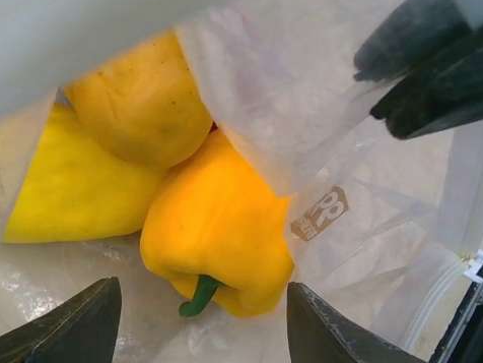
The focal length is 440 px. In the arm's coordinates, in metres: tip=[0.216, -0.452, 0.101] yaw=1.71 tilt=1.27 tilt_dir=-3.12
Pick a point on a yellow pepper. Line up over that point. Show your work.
Yellow pepper: at (213, 244)
Where the gripper would land: (149, 331)
Gap right in the picture ≈ 0.009 m
Gap up in the picture ≈ 0.023 m
Picture right, in the arm's axes = (cos(yaw), sin(yaw)) = (cos(1.71), sin(1.71)) = (-0.139, 0.990)
Picture up, in the arm's axes = (-sin(yaw), cos(yaw)) = (-0.990, -0.139)
Move = gap right · picture right + gap up · picture up = 0.009 · (-0.139, 0.990) + 0.023 · (-0.990, -0.139) = (-0.024, 0.006) m
Goal = tip + move = (0.216, -0.452) + (-0.024, 0.006) = (0.192, -0.446) m
Length of the move = √((-0.024)² + 0.006²) = 0.025 m
Lined up before the move (within 0.02 m)? 0.025 ≥ 0.02, so no
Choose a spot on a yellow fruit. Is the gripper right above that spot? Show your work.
Yellow fruit: at (87, 191)
Where the gripper would land: (149, 331)
Gap right in the picture ≈ -0.040 m
Gap up in the picture ≈ 0.048 m
Picture right, in the arm's axes = (cos(yaw), sin(yaw)) = (cos(1.71), sin(1.71)) = (-0.139, 0.990)
Picture up, in the arm's axes = (-sin(yaw), cos(yaw)) = (-0.990, -0.139)
Move = gap right · picture right + gap up · picture up = -0.040 · (-0.139, 0.990) + 0.048 · (-0.990, -0.139) = (-0.042, -0.046) m
Goal = tip + move = (0.216, -0.452) + (-0.042, -0.046) = (0.174, -0.498) m
Length of the move = √((-0.042)² + (-0.046)²) = 0.062 m
Lined up (within 0.02 m)? 0.062 ≥ 0.02, so no
